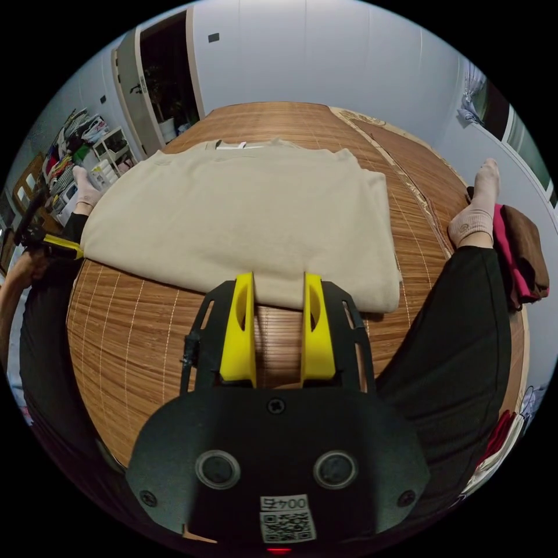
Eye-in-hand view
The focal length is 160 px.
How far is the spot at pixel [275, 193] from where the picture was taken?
about 28 cm
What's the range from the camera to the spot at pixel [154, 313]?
about 23 cm
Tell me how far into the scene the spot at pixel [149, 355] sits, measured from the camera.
about 20 cm
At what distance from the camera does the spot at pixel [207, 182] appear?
about 30 cm
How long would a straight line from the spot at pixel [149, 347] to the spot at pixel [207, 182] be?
about 35 cm
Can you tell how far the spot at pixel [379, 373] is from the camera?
about 20 cm
